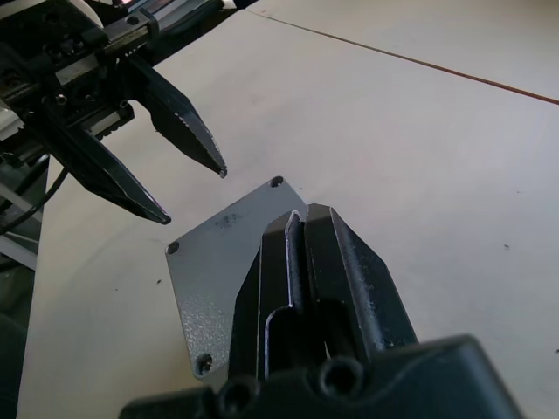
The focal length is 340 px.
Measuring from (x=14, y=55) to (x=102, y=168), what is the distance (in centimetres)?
5.2

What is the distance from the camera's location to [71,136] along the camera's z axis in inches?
5.70

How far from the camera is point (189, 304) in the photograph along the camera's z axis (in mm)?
135

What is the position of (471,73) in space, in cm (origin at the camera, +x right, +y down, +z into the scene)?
(14.8, -10.3, 26.2)

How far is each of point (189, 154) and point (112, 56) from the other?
57 mm

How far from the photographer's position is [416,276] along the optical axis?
17.3cm

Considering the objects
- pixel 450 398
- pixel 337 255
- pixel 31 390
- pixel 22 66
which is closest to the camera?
pixel 450 398

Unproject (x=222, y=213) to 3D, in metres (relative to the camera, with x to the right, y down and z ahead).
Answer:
(-0.027, 0.003, 0.160)

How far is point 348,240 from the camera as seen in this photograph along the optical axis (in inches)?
2.89

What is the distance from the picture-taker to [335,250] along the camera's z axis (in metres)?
0.07

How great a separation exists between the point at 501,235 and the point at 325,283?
148mm

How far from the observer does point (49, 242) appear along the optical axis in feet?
1.25

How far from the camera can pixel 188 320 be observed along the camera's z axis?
0.13 m

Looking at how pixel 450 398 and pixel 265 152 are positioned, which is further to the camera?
pixel 265 152

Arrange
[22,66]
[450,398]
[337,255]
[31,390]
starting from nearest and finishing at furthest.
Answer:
1. [450,398]
2. [337,255]
3. [22,66]
4. [31,390]

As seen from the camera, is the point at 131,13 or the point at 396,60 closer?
the point at 131,13

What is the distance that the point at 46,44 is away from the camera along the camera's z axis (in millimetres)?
138

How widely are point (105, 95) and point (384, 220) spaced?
0.17 metres

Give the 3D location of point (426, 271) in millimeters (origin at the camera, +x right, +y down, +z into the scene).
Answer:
(74, 33, 173)

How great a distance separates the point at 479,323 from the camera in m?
0.15

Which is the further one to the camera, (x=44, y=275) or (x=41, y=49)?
(x=44, y=275)

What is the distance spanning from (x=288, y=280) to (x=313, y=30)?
45.5cm

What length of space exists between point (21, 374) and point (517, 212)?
0.37 meters
